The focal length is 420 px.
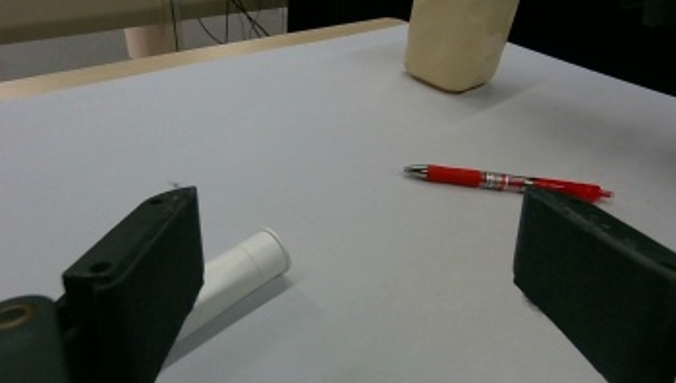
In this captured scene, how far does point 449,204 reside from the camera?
293mm

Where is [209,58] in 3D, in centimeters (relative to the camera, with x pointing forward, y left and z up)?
(51.1, 16.0, 16.5)

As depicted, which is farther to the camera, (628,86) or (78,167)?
(628,86)

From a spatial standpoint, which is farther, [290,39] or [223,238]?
[290,39]

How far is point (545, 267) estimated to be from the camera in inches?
3.43

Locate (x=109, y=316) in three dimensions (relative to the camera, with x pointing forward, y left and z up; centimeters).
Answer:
(6.2, 3.4, -1.9)

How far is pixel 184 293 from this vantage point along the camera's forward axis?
0.086 m

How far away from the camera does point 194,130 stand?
338 millimetres

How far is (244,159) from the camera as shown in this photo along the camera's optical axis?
313 mm

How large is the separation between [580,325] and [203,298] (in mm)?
153

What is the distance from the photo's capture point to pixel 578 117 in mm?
428

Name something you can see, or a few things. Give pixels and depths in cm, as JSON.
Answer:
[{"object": "white cylinder", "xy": [240, 271], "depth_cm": 20.2}]

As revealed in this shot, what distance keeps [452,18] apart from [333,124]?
0.163 meters

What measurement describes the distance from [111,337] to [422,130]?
0.339m

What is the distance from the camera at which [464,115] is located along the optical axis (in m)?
0.408

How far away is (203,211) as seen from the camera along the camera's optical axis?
10.33 inches

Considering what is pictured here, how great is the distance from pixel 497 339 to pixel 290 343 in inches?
4.00

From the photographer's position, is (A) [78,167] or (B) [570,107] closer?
(A) [78,167]
